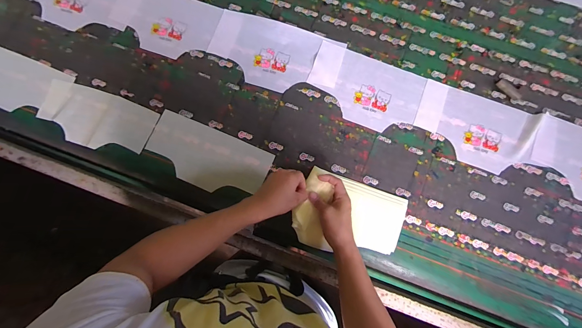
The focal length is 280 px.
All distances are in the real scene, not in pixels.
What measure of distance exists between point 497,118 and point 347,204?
0.431 m

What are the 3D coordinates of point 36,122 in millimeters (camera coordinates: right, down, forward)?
(-613, -101, 671)

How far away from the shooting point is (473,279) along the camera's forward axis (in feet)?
1.922

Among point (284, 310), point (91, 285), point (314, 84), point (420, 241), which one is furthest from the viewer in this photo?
point (314, 84)

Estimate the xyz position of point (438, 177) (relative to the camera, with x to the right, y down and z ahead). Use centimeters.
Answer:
(33.3, 3.0, 62.9)

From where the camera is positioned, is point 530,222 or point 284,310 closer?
point 284,310

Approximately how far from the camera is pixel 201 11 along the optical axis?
704mm

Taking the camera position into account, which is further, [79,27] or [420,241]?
[79,27]

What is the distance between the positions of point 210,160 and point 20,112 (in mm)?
488

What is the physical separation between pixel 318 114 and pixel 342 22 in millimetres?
252

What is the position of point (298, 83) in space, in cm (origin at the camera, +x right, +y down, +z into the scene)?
(1.8, -19.3, 67.1)

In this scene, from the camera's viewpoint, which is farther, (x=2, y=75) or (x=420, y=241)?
(x=2, y=75)

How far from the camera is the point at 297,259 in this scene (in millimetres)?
592

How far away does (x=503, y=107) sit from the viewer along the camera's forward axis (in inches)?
25.87

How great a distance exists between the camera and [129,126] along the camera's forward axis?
0.652 metres

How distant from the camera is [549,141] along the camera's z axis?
64.1 centimetres

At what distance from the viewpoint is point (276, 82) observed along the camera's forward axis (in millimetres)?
673

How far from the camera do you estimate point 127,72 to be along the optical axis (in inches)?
27.06

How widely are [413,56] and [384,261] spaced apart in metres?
0.491

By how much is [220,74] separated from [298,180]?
34.3cm

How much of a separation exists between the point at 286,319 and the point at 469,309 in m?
0.494

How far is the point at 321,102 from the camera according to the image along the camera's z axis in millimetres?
662

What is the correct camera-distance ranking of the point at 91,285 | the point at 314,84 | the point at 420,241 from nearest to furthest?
the point at 91,285, the point at 420,241, the point at 314,84
